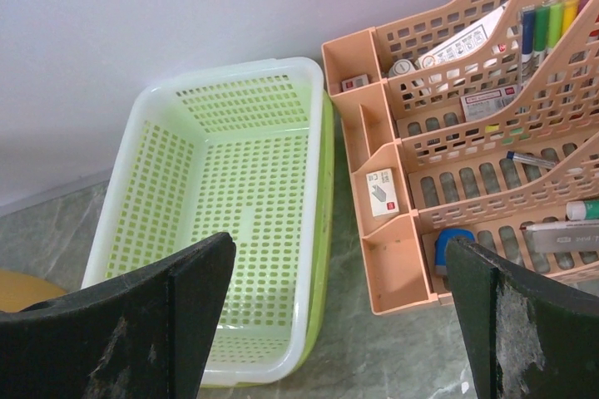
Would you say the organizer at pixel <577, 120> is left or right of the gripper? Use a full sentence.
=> To grasp the organizer at pixel <577, 120>, the jaws have to slide right.
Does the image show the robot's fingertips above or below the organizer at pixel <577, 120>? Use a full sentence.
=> The robot's fingertips appear below the organizer at pixel <577, 120> in the image.
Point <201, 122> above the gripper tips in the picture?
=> Yes.
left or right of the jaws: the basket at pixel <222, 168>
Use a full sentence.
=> The side of the gripper that the basket at pixel <222, 168> is on is the left.
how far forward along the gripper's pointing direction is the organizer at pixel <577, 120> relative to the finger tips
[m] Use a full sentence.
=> The approach-axis offset between the TCP and the organizer at pixel <577, 120> is 0.238 m.
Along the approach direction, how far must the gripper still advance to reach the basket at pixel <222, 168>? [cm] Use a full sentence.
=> The along-axis distance from the fingertips to the basket at pixel <222, 168> works out to 28.9 cm.
